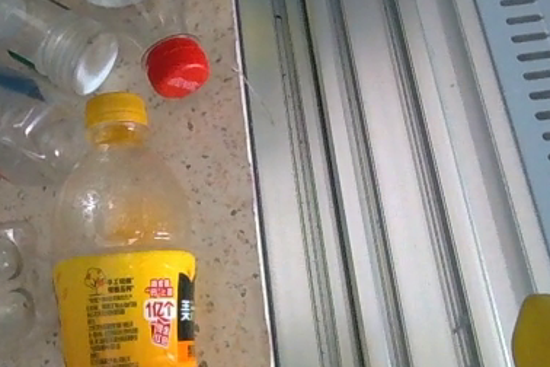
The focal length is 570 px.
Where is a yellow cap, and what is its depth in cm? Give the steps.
Location: (105, 108)
Edge pixels: (87, 110), (146, 107)
Size in pixels = √((146 − 87)² + (110 − 107)²) = 59 px
True size ≈ 2.8 cm
Distance = focal length × true size ÷ size in pixels = 570 × 2.8 ÷ 59 = 27.1 cm
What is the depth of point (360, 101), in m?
0.298
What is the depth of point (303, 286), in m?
0.270
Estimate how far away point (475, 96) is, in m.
0.288
